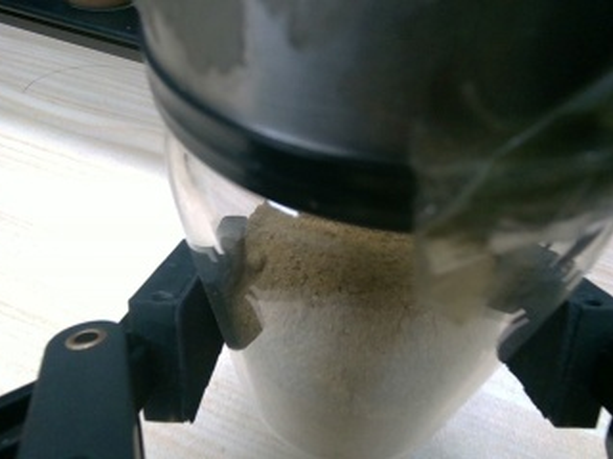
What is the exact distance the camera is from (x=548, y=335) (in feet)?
0.26

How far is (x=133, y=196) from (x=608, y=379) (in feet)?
0.78

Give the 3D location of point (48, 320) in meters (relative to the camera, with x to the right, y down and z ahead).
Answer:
(-0.119, 0.042, 0.193)

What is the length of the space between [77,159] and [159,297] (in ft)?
0.75

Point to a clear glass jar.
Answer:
[370,287]

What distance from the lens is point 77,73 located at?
325 mm

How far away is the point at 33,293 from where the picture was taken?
202mm

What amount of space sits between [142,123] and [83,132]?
0.04m

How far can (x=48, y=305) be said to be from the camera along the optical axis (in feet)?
0.65

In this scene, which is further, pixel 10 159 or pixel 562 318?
pixel 10 159

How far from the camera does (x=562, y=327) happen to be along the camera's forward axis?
0.07 metres

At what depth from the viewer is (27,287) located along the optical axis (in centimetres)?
20.4

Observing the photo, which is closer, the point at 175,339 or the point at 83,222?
the point at 175,339

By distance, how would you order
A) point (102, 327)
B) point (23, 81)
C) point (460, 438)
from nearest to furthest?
point (102, 327)
point (460, 438)
point (23, 81)

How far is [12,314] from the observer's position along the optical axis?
0.20 meters

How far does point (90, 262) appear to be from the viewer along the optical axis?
215mm

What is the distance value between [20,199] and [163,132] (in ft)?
0.31

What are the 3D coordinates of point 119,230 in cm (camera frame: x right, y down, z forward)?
(-10.2, 0.1, 22.9)
